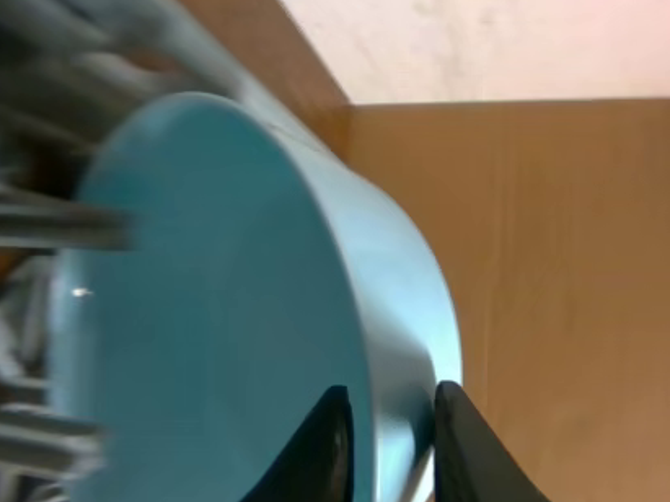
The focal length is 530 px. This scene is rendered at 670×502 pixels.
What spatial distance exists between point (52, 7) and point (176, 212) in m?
0.059

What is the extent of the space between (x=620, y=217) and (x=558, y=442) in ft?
0.707

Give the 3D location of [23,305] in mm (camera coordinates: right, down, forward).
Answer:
(-114, 20, 203)

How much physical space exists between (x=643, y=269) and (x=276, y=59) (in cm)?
37.1

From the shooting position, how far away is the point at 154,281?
0.165 meters

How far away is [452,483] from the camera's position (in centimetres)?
6.9

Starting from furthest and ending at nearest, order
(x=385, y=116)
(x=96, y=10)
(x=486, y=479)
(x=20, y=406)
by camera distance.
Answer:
(x=385, y=116) → (x=20, y=406) → (x=96, y=10) → (x=486, y=479)

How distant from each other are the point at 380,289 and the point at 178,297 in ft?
0.312

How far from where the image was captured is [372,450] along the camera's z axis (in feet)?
0.257

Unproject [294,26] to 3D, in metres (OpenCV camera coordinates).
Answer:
(-0.034, -0.191, 0.448)

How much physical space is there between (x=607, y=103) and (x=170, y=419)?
503mm

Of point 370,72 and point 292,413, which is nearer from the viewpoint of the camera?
point 292,413

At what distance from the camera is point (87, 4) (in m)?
0.133

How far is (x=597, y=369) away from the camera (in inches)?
18.25

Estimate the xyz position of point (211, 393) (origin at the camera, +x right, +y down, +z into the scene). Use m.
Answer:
(-0.037, 0.043, 0.164)

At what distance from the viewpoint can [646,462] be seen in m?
0.449

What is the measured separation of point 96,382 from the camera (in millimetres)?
167

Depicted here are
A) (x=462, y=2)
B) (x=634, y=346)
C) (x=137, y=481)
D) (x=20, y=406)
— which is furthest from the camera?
(x=634, y=346)

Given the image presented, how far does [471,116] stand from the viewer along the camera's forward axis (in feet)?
1.755

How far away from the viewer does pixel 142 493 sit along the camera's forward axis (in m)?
0.156

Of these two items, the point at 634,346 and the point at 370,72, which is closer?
the point at 634,346

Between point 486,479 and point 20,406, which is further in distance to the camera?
point 20,406

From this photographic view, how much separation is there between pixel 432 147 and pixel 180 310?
420 mm
